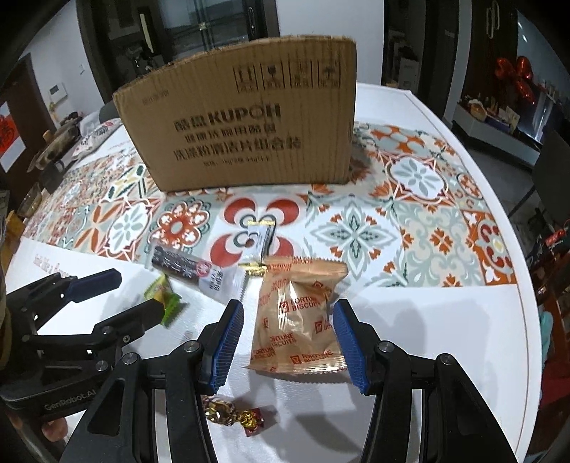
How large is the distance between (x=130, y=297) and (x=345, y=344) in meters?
0.20

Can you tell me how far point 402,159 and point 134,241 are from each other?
1.166ft

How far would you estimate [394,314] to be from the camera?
149 mm

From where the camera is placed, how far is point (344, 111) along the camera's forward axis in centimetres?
15.3

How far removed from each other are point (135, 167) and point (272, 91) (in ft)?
1.07

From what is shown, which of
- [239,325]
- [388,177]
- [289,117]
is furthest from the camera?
[388,177]

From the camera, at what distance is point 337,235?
0.19m

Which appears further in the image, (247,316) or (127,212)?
(127,212)

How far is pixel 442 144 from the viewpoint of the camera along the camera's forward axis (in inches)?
10.85

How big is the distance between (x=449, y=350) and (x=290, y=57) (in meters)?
0.25

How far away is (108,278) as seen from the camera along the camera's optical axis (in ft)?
0.46

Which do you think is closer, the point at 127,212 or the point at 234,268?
the point at 234,268

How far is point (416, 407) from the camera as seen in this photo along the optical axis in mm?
106

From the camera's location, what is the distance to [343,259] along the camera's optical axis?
17.9 cm

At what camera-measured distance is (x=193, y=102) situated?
14.8cm

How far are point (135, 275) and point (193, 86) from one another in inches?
7.50

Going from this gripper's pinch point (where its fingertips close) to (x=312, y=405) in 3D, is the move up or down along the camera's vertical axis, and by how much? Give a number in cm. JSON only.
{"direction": "down", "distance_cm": 7.2}

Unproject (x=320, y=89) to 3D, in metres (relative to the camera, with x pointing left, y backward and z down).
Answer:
(-0.025, -0.139, -0.122)

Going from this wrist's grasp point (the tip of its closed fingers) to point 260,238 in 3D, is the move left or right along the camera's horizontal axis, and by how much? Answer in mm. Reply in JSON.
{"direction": "left", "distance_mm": 25}

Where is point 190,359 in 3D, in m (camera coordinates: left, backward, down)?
(0.036, -0.068, 0.042)

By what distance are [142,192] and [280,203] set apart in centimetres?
21.7

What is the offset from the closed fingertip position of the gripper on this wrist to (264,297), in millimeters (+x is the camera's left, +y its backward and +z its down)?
(17, -9, -3)

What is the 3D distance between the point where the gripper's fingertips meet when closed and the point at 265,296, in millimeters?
18

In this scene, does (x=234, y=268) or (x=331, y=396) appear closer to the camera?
(x=331, y=396)

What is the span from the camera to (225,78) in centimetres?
13.2

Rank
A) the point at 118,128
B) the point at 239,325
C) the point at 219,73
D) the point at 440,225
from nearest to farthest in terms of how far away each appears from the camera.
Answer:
the point at 239,325 < the point at 219,73 < the point at 440,225 < the point at 118,128

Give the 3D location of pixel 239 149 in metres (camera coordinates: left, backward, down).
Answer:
(0.047, -0.195, -0.092)
